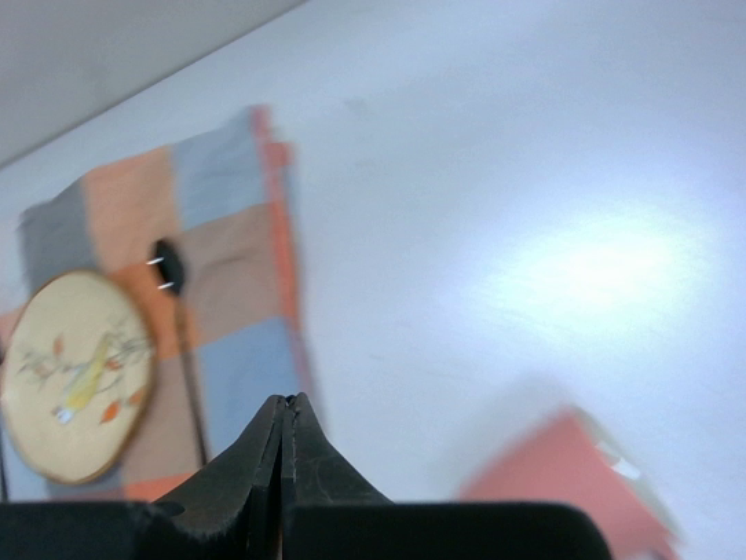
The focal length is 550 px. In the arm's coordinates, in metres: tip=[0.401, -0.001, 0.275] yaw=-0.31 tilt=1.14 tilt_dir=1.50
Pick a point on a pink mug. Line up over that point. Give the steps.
Pink mug: pixel (570, 464)
Where the gripper would land: (472, 427)
Error right in the picture ≈ 0.061 m
Error up in the picture ≈ -0.021 m
Picture right, in the arm's axes = (cos(yaw), sin(yaw)) = (cos(-0.31), sin(-0.31)) = (0.952, -0.305)
Picture up, in the arm's axes = (-sin(yaw), cos(yaw)) = (0.305, 0.952)
Move = error right · picture right + error up · picture up = 0.061 · (0.952, -0.305) + (-0.021) · (0.305, 0.952) = (0.052, -0.039) m
New position = tip + move = (0.401, -0.001) + (0.052, -0.039) = (0.453, -0.040) m
Distance to move = √(0.052² + (-0.039)²) = 0.065 m
Lined up to begin with (within 0.02 m)? 0.065 ≥ 0.02, so no
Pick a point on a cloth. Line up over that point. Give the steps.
Cloth: pixel (209, 191)
Where the gripper would land: (472, 427)
Error right in the picture ≈ -0.190 m
Error up in the picture ≈ 0.196 m
Picture right, in the arm's axes = (cos(yaw), sin(yaw)) = (cos(-0.31), sin(-0.31)) = (0.952, -0.305)
Picture up, in the arm's axes = (-sin(yaw), cos(yaw)) = (0.305, 0.952)
Move = error right · picture right + error up · picture up = -0.190 · (0.952, -0.305) + 0.196 · (0.305, 0.952) = (-0.121, 0.245) m
New position = tip + move = (0.401, -0.001) + (-0.121, 0.245) = (0.280, 0.244) m
Distance to move = √((-0.121)² + 0.245²) = 0.273 m
Lined up to begin with (within 0.02 m)? 0.273 ≥ 0.02, so no
